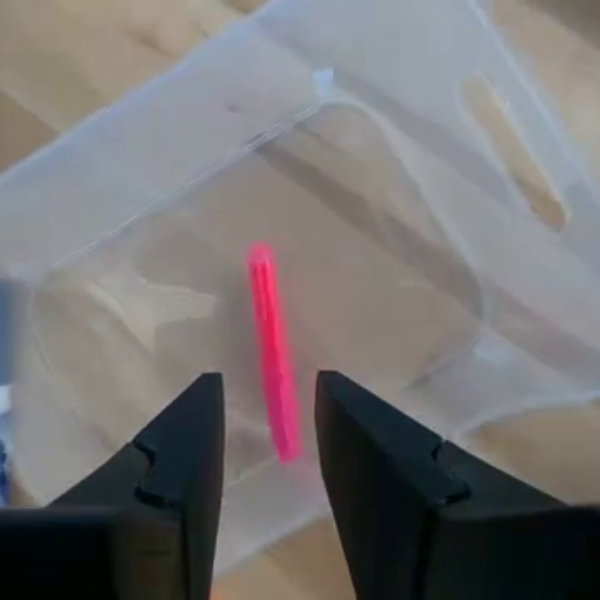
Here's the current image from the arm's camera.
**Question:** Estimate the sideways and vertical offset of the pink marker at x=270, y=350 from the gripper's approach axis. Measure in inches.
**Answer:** Right 0.4 inches, down 1.7 inches

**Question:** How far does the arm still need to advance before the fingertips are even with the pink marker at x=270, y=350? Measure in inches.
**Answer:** About 4.2 inches

